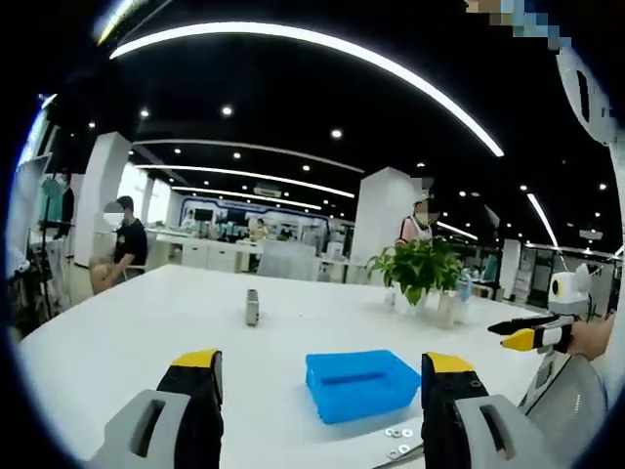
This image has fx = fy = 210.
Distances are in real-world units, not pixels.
Prompt: Tell me how far it is between pixel (191, 362) and pixel (227, 139).
Response: 13.2 feet

Prompt: Tell me how far it is between pixel (436, 362) and pixel (353, 259).
Response: 12.6 feet

Prompt: Tell me how far it is between pixel (172, 173) and pixel (442, 277).
Response: 21.0 feet

Prompt: pixel (227, 139) or pixel (172, 173) nearer to camera
Response: pixel (227, 139)

Prompt: Estimate depth: pixel (442, 277).
Response: 2.2 feet

Prompt: What depth would a depth sensor at the camera report for pixel (436, 362)?
Response: 0.3 feet

